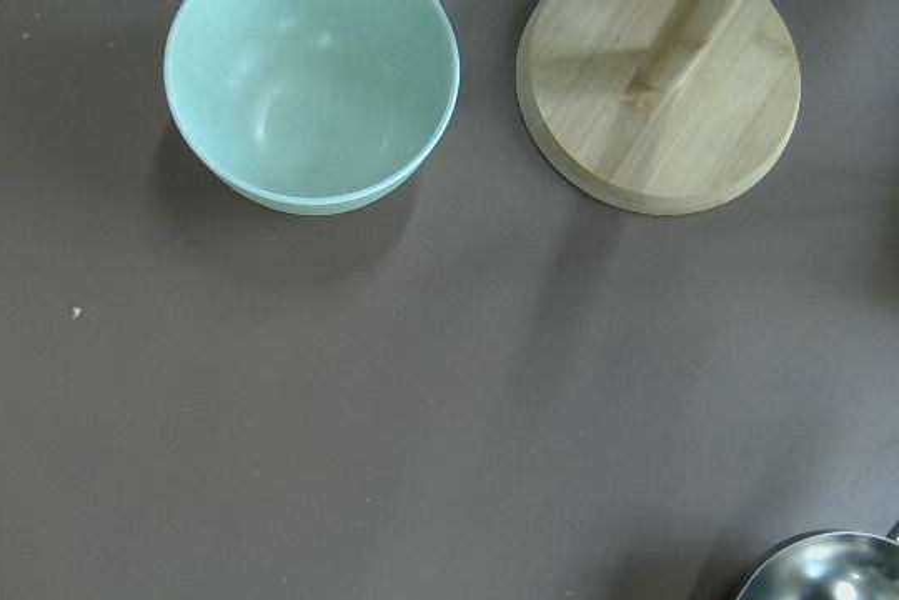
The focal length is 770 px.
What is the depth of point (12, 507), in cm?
37.0
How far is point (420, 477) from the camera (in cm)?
37.7
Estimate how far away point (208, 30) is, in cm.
36.5
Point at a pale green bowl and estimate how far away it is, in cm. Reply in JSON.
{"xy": [312, 104], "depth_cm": 39.8}
